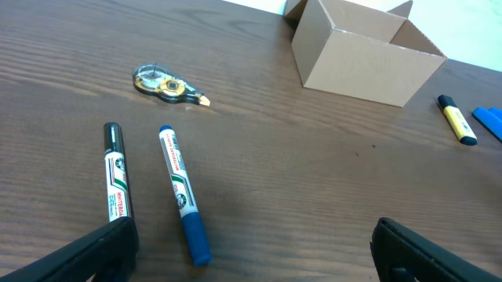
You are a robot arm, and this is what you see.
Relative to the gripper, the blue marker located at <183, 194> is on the left.
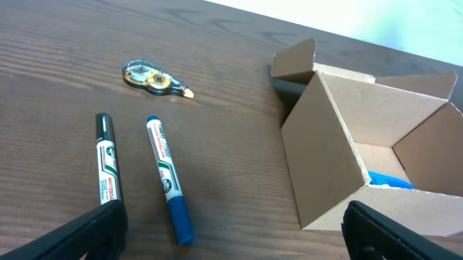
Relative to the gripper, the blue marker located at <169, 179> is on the left.
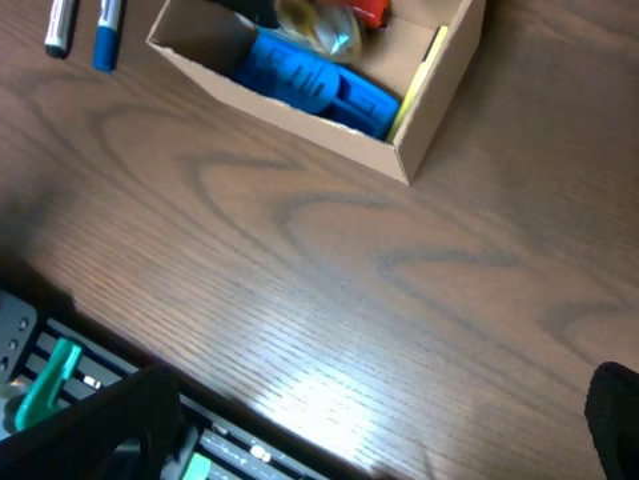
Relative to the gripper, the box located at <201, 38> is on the left.
